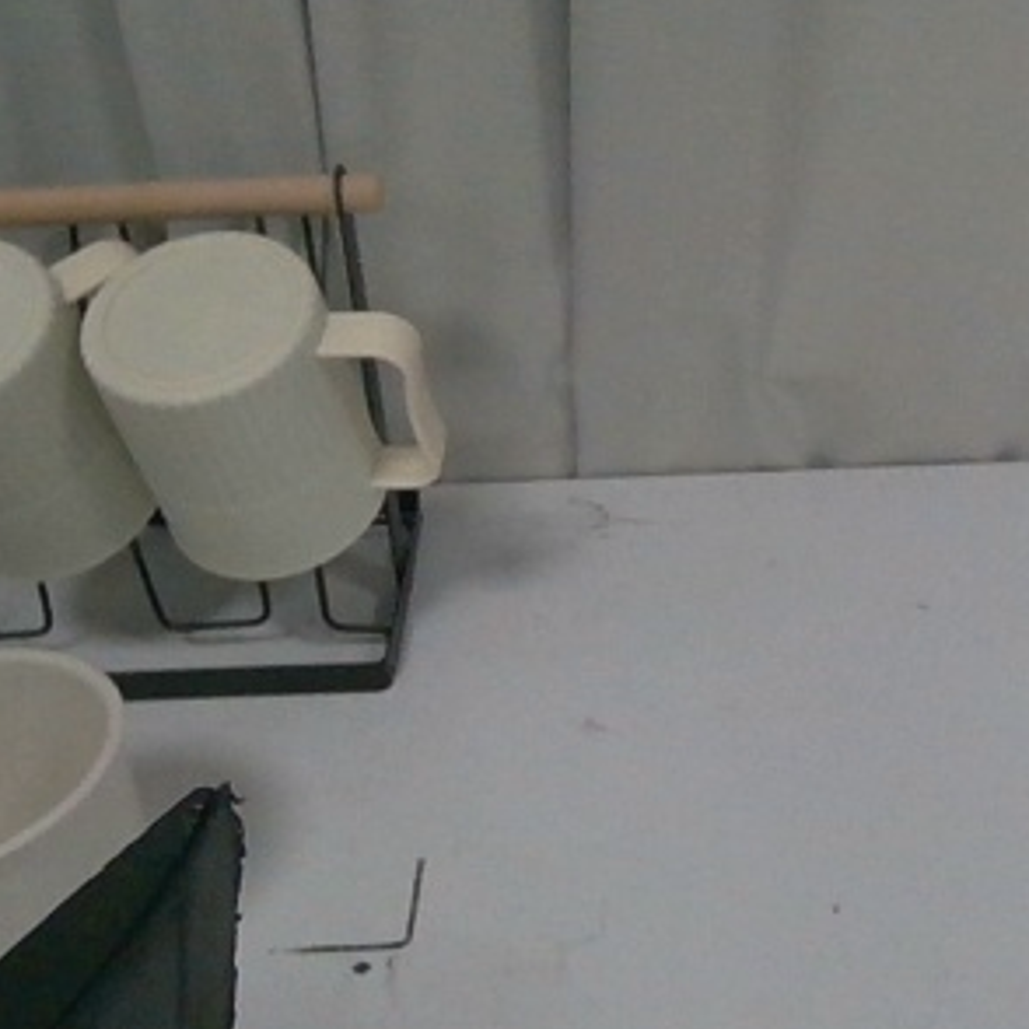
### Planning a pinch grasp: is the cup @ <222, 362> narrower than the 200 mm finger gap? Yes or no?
Yes

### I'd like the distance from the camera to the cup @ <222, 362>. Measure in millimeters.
420 mm

